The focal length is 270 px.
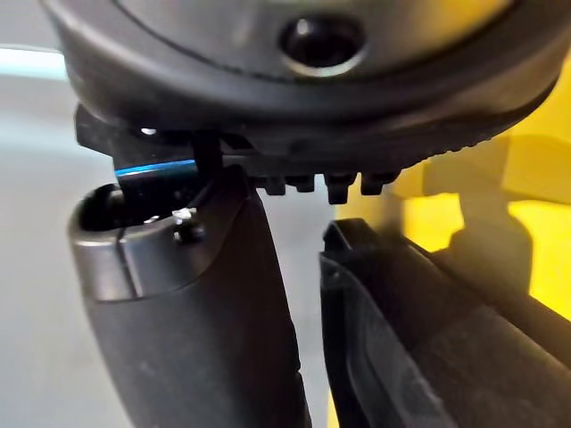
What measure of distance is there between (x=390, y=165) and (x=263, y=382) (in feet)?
0.22

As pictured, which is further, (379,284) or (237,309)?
(379,284)

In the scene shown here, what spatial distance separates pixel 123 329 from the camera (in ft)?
0.19

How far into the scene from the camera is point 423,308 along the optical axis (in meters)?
0.08

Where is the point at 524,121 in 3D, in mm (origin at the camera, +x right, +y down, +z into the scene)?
(82, -34, 94)

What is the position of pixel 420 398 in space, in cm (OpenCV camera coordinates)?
(3.0, 4.1, 6.1)

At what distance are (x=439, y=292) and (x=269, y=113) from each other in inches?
2.77

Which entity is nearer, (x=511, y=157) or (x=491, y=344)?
(x=491, y=344)

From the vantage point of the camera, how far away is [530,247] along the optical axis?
0.312ft

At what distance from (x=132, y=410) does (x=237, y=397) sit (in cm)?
2.5

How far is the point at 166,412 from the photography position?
6.3 cm

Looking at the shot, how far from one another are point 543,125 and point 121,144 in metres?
0.13

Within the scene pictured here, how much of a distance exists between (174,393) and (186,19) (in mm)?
75

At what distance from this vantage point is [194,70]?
0.158 feet

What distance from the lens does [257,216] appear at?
7.4cm

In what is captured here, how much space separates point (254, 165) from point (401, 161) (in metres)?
0.04

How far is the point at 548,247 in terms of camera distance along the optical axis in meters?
0.09

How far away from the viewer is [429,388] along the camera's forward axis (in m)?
0.06

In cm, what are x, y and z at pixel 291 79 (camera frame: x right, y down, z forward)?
(0.0, -2.6, 5.0)

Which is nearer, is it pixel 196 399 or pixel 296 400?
pixel 196 399

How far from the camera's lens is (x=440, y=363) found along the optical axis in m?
0.06
